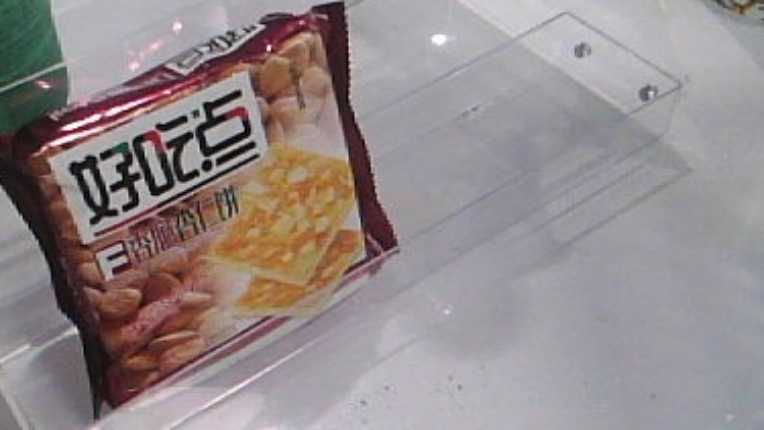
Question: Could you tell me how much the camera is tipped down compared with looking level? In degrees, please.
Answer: approx. 46 degrees

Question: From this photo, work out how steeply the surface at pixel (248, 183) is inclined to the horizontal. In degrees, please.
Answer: approx. 74 degrees

